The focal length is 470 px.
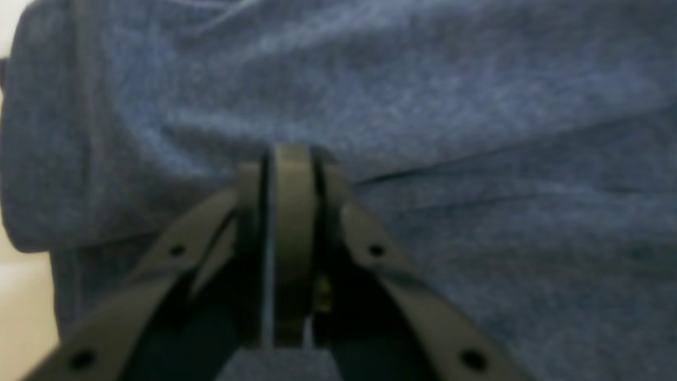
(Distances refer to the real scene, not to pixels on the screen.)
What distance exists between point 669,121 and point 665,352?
69 millimetres

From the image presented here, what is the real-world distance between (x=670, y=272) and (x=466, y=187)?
2.44 inches

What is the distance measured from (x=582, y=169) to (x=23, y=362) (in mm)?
204

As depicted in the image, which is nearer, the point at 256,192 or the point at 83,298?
the point at 256,192

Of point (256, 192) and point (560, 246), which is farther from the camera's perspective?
point (560, 246)

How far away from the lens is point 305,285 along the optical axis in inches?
3.72

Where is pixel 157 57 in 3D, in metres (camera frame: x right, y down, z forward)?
(-0.061, -0.045, 0.154)

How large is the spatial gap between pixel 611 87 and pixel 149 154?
0.138 meters

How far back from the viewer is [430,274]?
15.1cm

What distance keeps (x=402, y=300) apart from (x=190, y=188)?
0.092 m

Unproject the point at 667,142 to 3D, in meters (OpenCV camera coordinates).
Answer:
(0.097, -0.014, 0.153)

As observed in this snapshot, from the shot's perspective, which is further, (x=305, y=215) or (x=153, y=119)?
(x=153, y=119)

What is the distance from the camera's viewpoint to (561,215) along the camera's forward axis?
148mm

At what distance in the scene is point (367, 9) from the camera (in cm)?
15.1

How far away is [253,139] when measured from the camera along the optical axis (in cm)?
14.6

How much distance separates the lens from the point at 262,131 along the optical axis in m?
0.147

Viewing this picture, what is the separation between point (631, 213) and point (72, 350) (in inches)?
5.84

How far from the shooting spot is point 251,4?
15.4 centimetres

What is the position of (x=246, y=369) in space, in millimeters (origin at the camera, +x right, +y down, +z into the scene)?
(-30, 59, 151)

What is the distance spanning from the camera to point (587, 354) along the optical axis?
0.491 ft

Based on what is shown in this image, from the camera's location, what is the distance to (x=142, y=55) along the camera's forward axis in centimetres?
15.0
